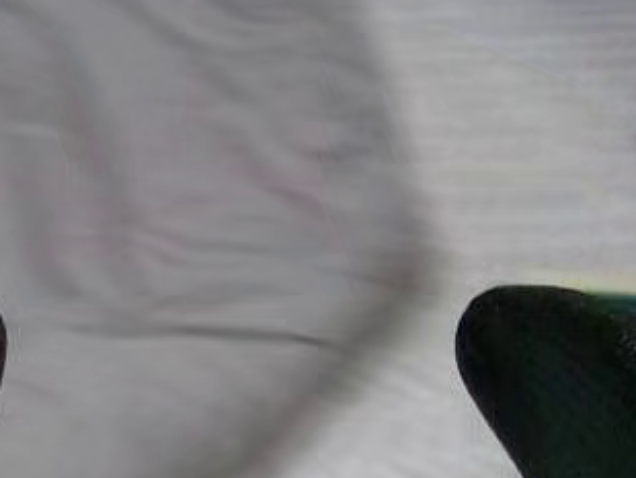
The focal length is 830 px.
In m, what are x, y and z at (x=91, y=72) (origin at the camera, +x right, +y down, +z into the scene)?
(-0.196, -0.144, 0.704)

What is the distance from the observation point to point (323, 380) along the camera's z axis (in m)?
0.434

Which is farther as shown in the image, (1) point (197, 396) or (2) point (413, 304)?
(2) point (413, 304)

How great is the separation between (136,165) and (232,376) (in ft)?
0.785

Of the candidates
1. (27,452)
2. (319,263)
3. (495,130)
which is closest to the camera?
(27,452)

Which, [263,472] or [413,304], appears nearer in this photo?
[263,472]

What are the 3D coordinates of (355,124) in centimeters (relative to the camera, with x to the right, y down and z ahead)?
(2.7, -8.7, 65.1)

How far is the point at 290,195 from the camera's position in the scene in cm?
56.2

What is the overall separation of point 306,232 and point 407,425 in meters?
0.142

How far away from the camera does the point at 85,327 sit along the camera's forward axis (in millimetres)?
426

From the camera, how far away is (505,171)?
645mm

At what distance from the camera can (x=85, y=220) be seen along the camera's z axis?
528 mm

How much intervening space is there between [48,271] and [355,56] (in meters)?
0.381

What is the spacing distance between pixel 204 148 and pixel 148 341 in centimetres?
22.5

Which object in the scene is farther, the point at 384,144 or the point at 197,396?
the point at 384,144

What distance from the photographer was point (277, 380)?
0.407m

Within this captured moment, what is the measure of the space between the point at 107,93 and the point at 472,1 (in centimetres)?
42.2

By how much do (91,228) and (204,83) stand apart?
0.692ft

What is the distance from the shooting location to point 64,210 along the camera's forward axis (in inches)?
21.03

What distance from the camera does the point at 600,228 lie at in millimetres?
593

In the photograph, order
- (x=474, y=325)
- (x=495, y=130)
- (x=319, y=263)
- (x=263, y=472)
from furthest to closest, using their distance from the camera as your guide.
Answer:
1. (x=495, y=130)
2. (x=319, y=263)
3. (x=263, y=472)
4. (x=474, y=325)

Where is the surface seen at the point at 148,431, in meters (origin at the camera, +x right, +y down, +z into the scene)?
(-0.075, 0.085, 0.361)

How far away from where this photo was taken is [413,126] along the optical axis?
2.281 feet
